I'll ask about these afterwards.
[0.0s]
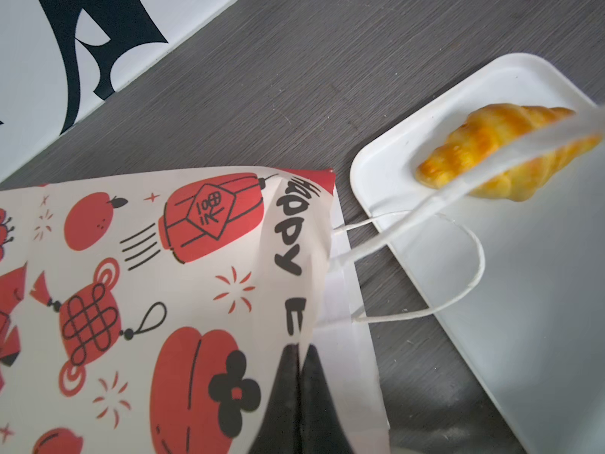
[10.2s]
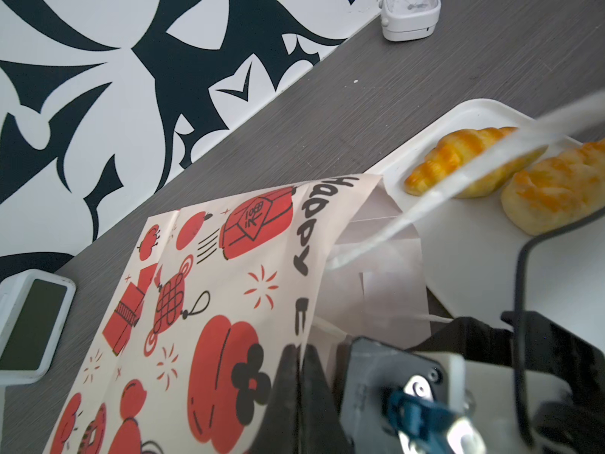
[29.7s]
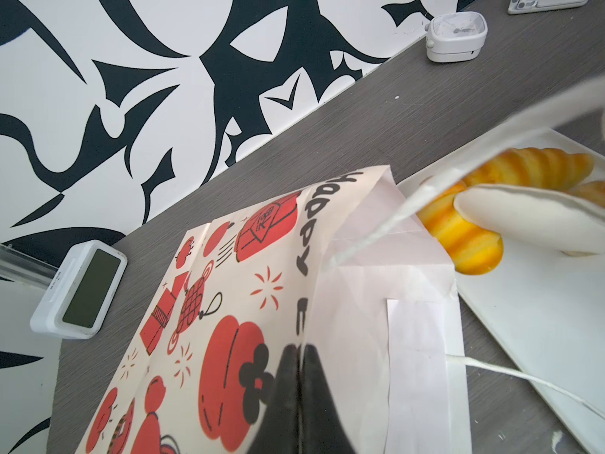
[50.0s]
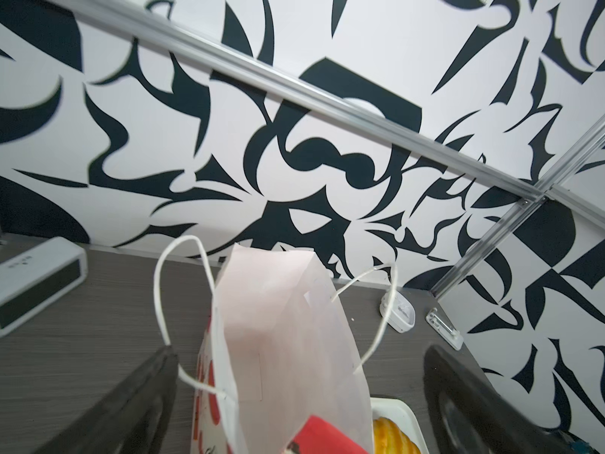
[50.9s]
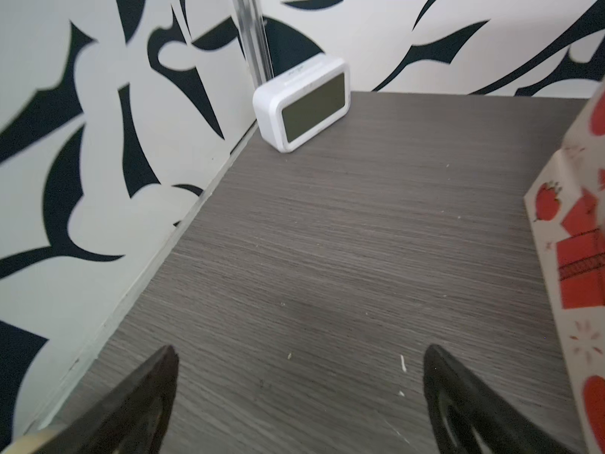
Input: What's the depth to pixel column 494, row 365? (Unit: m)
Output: The depth is 0.182 m.
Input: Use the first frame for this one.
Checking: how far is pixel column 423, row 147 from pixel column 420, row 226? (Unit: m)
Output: Just about 0.075 m.
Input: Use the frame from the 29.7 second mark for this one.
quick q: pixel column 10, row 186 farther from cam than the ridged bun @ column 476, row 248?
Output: yep
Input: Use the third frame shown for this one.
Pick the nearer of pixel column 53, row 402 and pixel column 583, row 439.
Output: Looks like pixel column 583, row 439.
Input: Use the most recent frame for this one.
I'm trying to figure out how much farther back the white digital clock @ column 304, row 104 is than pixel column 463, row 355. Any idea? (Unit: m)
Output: Depth difference is 0.133 m.
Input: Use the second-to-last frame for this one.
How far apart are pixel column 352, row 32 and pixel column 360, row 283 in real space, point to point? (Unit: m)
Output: Close to 0.619 m.
